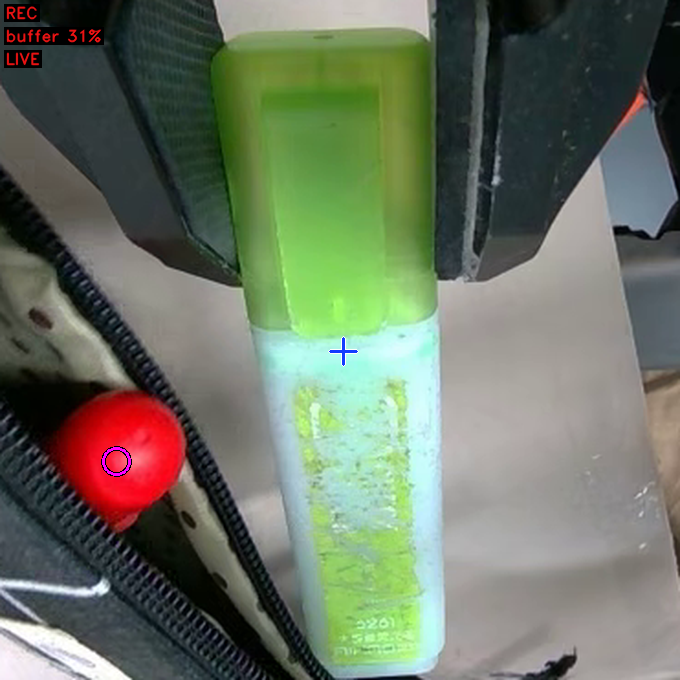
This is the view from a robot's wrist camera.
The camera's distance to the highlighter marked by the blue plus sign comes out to 0.095 m.
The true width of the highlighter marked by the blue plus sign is 0.024 m.
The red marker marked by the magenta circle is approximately 0.018 m in width.
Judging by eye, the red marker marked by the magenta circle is 0.104 m from the camera.
